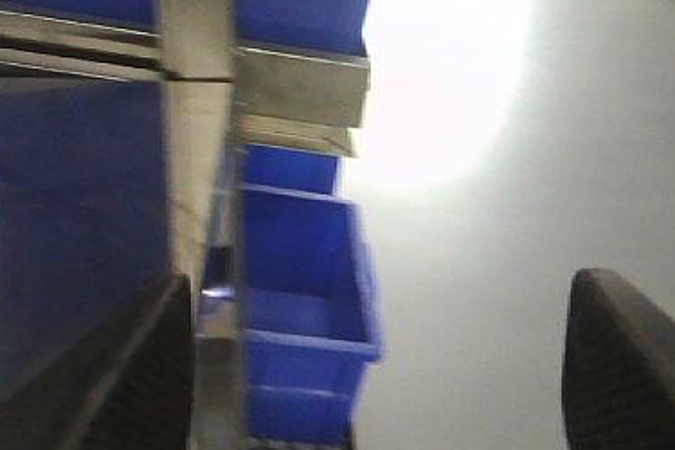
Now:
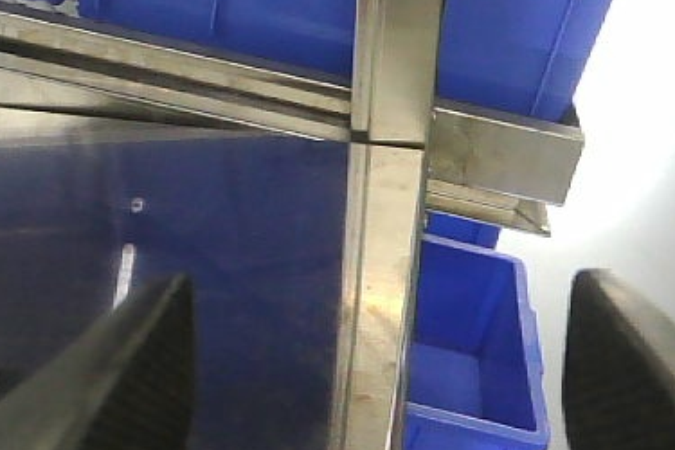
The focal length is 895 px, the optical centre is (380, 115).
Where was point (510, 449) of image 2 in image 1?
[349, 362]
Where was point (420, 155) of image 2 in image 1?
[228, 88]
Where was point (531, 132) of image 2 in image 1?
[326, 63]
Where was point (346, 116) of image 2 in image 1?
[157, 59]
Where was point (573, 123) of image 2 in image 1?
[362, 53]
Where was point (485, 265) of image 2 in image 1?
[323, 210]
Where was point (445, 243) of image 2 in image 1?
[286, 193]
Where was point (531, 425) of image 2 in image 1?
[365, 337]
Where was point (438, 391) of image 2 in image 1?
[285, 325]
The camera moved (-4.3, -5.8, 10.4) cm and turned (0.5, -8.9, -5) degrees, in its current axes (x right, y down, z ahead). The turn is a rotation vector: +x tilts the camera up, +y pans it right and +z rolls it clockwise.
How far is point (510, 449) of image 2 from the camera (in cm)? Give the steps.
Match in image 1: (349, 362)
Lens distortion: small
With the camera's turn undone = (349, 362) rotated by (-0.5, 8.9, 5) degrees = (466, 374)
Disparity in y = 374 - 449 = -75 px
Pixels from centre = 374 - 115 = 259 px
Depth = (focal length · move down - pixels from centre · move ahead) / disparity = (895 · (-5.8) - 259 · 10.4) / (-75) = (-5191 - 2693.6) / (-75) = -7884.6 / (-75) = 105.1 cm
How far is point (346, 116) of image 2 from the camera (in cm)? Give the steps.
Match in image 1: (157, 59)
Lens distortion: small
With the camera's turn undone = (157, 59) rotated by (-0.5, 8.9, 5) degrees = (305, 55)
Disparity in y = 55 - 116 = -61 px
Pixels from centre = 55 - 115 = -60 px
Depth = (focal length · move down - pixels from centre · move ahead) / disparity = (895 · (-5.8) - (-60) · 10.4) / (-61) = (-5191 - (-624)) / (-61) = -4567 / (-61) = 74.9 cm
